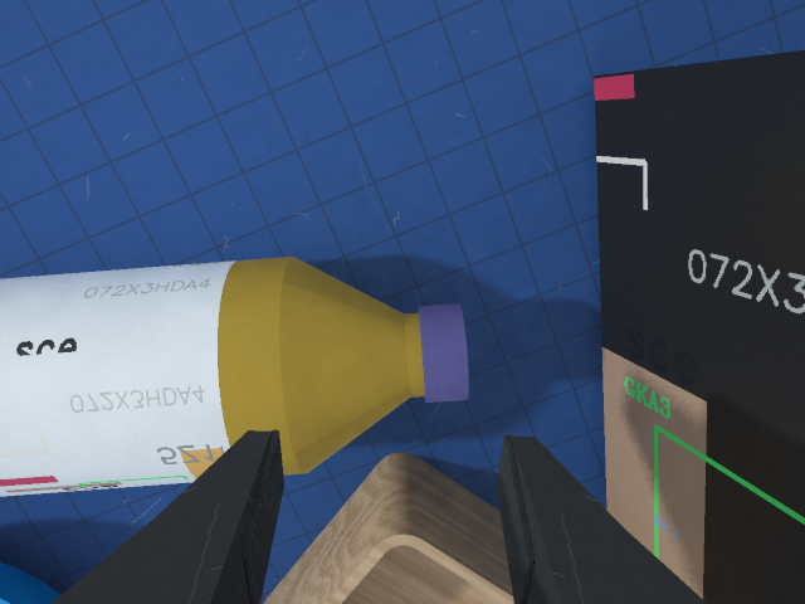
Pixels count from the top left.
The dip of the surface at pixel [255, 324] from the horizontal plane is 40°.
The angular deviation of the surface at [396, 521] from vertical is 0°.
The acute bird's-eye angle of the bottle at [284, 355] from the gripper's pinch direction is 6°.
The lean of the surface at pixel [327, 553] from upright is 0°.
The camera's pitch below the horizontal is 73°.
